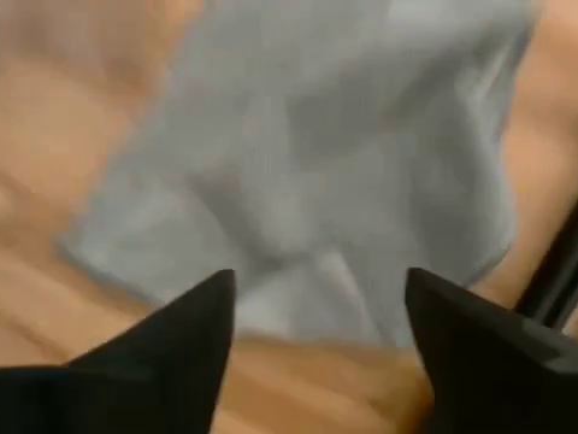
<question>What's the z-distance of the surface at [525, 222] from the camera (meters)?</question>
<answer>0.243 m</answer>
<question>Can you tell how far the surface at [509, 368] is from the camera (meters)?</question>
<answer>0.064 m</answer>
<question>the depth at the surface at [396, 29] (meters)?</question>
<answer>0.230 m</answer>
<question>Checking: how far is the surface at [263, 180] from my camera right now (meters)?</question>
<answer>0.250 m</answer>
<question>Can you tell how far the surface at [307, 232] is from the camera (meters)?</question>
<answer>0.253 m</answer>
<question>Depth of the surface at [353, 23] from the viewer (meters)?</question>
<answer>0.231 m</answer>
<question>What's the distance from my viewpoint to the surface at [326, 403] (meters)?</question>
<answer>0.265 m</answer>
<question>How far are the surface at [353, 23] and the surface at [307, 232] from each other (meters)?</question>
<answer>0.130 m</answer>
